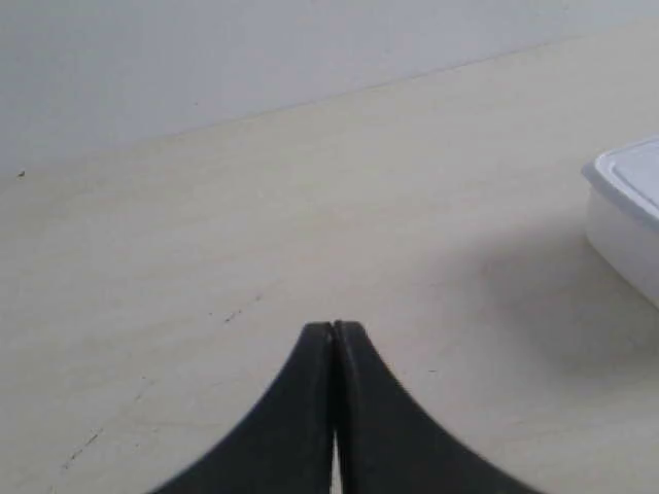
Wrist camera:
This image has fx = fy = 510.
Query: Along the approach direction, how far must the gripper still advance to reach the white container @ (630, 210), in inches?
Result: Something like 7.6 inches.
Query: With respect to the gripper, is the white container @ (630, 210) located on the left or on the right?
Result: I'm going with right.
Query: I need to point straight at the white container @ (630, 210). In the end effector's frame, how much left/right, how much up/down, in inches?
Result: Go 7.1 inches to the right and 1.1 inches down.
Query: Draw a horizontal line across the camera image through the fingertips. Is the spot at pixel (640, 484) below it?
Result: Yes.
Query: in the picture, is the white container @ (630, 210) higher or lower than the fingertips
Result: In the picture, the white container @ (630, 210) appears higher than the fingertips.
